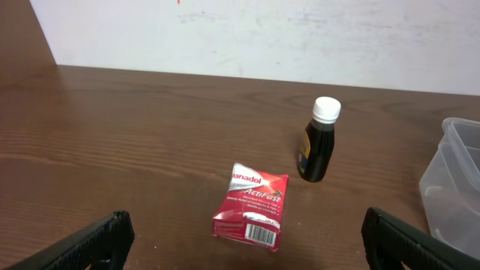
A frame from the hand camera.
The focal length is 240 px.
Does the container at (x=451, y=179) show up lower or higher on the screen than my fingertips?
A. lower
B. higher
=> B
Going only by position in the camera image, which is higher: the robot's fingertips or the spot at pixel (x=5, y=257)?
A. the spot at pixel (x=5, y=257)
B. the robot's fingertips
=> B
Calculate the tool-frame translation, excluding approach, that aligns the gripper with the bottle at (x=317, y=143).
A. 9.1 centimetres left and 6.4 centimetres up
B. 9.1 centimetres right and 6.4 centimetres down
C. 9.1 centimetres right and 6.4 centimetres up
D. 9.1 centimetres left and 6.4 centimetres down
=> B
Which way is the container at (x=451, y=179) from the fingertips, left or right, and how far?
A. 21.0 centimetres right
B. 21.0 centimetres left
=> A
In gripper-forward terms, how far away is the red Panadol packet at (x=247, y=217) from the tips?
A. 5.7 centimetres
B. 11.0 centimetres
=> B
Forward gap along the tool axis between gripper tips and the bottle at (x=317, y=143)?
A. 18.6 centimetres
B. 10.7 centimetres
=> A
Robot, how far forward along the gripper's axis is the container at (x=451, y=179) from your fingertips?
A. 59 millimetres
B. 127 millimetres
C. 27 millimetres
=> B
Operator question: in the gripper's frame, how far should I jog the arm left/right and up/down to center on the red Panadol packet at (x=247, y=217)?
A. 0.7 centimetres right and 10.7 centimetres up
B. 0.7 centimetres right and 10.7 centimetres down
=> B
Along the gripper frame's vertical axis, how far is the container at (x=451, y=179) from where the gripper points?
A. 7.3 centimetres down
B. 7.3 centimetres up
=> A
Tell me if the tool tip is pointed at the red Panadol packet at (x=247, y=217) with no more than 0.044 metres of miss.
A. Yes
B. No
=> B
